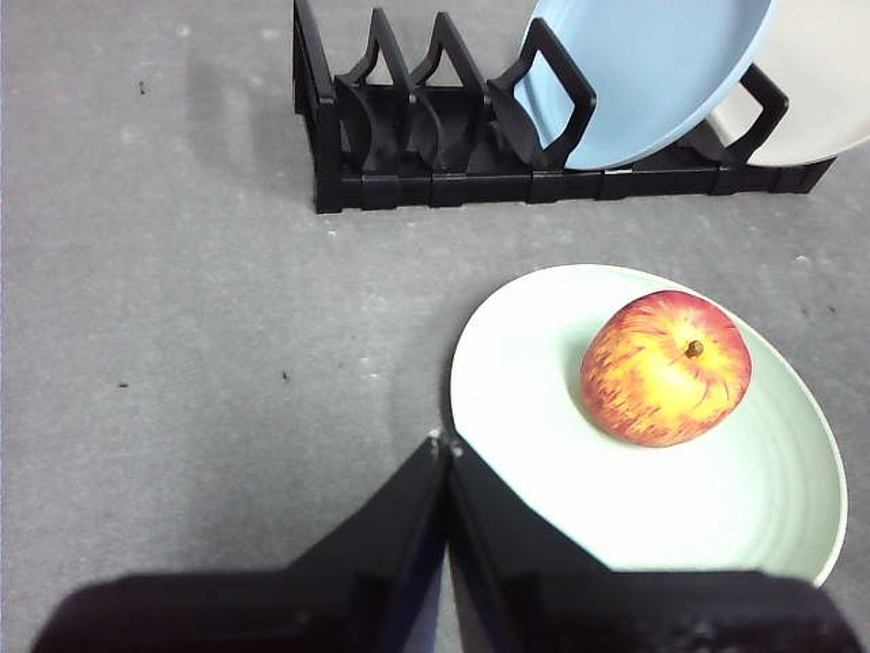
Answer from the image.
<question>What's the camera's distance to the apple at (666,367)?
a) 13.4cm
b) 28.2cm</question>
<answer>b) 28.2cm</answer>
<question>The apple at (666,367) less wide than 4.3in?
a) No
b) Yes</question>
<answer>b) Yes</answer>
